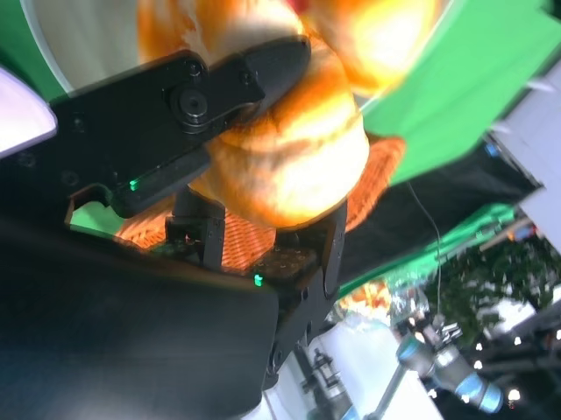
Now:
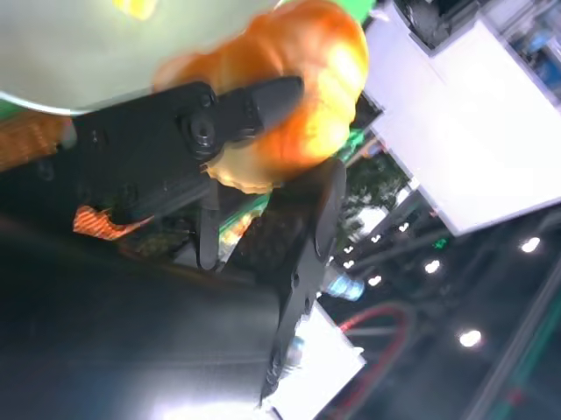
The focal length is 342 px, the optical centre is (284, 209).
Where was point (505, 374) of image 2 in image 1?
out of view
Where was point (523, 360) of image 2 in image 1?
out of view
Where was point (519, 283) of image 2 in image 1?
out of view
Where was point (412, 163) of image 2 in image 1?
out of view
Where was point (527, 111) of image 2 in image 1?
out of view
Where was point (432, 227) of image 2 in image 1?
out of view
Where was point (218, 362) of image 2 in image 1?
on the gripper
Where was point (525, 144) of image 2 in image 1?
out of view
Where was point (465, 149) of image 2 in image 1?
out of view
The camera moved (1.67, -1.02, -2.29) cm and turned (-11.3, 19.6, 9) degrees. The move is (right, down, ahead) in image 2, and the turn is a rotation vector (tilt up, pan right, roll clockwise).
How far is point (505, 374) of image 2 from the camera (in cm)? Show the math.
Match in image 1: out of view, so can't triangulate
Depth ≈ 257.7 cm
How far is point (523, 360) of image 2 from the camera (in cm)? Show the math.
Match in image 1: out of view, so can't triangulate
Depth ≈ 256.3 cm
